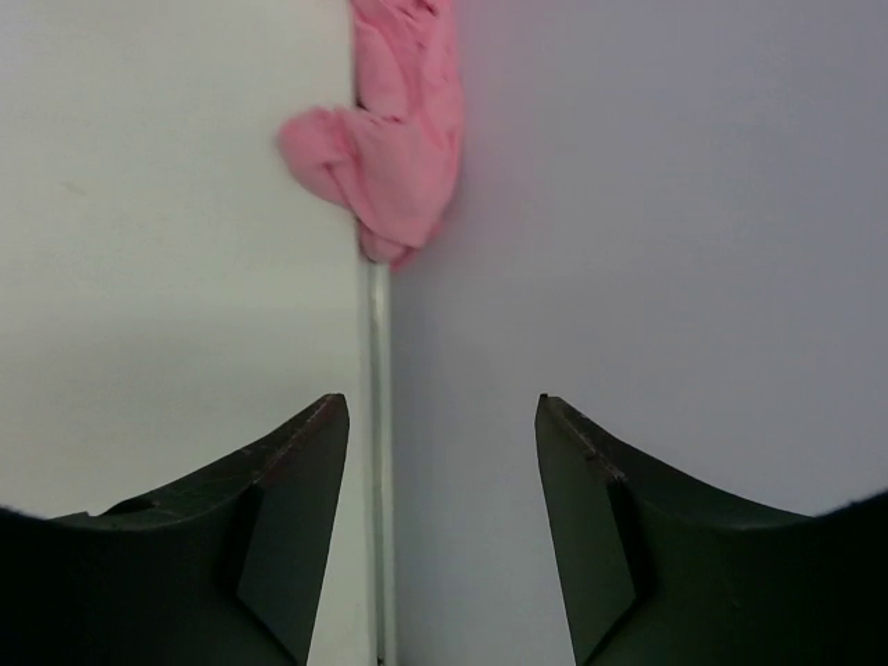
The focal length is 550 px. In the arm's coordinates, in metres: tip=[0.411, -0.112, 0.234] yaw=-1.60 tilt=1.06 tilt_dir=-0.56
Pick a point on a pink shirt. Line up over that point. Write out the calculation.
Pink shirt: pixel (396, 154)
Going straight down, the gripper lands at: (184, 368)
Offset right in the picture ≈ 0.116 m
Offset up in the picture ≈ 0.136 m
Picture right, in the arm's axes = (cos(yaw), sin(yaw)) = (cos(-1.60), sin(-1.60)) = (-0.029, -1.000)
Picture up, in the arm's axes = (-sin(yaw), cos(yaw)) = (1.000, -0.029)
Move = offset right * picture right + offset up * picture up = 0.116 * (-0.029, -1.000) + 0.136 * (1.000, -0.029) = (0.133, -0.120) m
Target = tip + move = (0.411, -0.112) + (0.133, -0.120) = (0.544, -0.232) m
Distance to move = sqrt(0.133^2 + (-0.120)^2) = 0.179 m
Lined up before the move (within 0.02 m)? 0.179 >= 0.02, so no
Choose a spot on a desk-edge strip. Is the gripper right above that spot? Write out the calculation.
Desk-edge strip: pixel (378, 443)
Going straight down, the gripper lands at: (184, 368)
Offset right in the picture ≈ 0.149 m
Offset up in the picture ≈ -0.068 m
Picture right, in the arm's axes = (cos(yaw), sin(yaw)) = (cos(-1.60), sin(-1.60)) = (-0.029, -1.000)
Picture up, in the arm's axes = (-sin(yaw), cos(yaw)) = (1.000, -0.029)
Move = offset right * picture right + offset up * picture up = 0.149 * (-0.029, -1.000) + (-0.068) * (1.000, -0.029) = (-0.072, -0.147) m
Target = tip + move = (0.411, -0.112) + (-0.072, -0.147) = (0.339, -0.259) m
Distance to move = sqrt((-0.072)^2 + (-0.147)^2) = 0.164 m
Lined up (within 0.02 m)? 0.164 >= 0.02, so no
